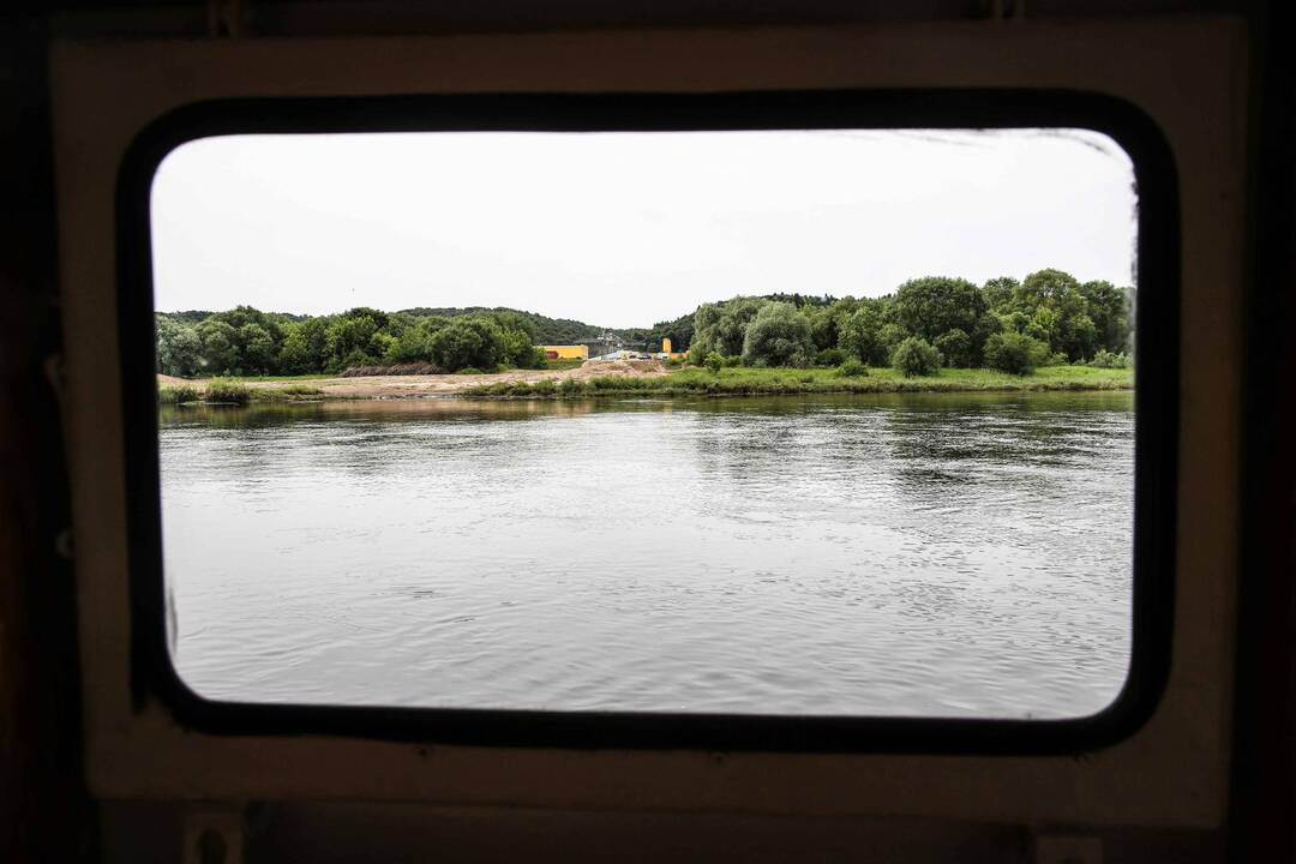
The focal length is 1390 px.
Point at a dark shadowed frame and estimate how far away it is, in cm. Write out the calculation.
Pixel: (677, 120)
Edge pixels: (125, 408), (1175, 417)
Apparent size = √((1175 - 125)² + (417 - 408)²) = 1050 px
Physical size ≈ 80.0 cm
Depth = focal length · physical size / apparent size = 1390 · 80.0 / 1050 = 105.9 cm
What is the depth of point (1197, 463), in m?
1.050
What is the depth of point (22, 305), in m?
1.070
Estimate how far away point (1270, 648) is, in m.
1.042
